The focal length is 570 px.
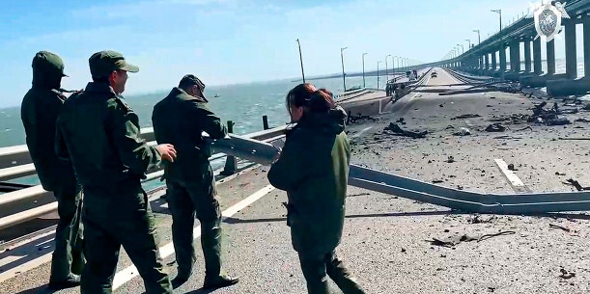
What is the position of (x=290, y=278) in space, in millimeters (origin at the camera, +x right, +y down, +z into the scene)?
(-40, 1102, 4773)

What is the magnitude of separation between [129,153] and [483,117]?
19.2m

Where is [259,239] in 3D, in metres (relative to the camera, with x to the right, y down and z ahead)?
(-0.39, 1.00, 6.16)

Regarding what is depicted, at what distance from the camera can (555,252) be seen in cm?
499

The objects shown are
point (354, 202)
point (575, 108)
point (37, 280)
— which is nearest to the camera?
point (37, 280)

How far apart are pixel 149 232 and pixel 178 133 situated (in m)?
1.31

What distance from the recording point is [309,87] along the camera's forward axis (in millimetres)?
3580

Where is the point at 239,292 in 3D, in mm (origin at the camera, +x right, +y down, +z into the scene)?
(-442, 1172, 4572)

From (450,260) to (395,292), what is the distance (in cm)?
90

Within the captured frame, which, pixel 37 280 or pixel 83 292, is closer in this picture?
pixel 83 292

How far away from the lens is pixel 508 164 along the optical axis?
10305 millimetres

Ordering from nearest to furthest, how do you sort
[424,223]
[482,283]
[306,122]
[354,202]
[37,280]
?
[306,122], [482,283], [37,280], [424,223], [354,202]

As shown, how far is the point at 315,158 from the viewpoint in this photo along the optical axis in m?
3.36

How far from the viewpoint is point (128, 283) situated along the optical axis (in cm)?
491

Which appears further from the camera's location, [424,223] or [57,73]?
[424,223]

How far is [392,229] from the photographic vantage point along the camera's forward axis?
6155 mm

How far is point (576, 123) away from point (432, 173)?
30.5 ft

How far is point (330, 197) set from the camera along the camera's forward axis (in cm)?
344

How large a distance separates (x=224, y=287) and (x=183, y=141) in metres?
1.28

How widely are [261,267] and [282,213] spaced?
2305 mm

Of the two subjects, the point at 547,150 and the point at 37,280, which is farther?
the point at 547,150

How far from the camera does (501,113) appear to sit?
21744 mm

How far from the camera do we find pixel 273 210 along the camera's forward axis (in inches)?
301
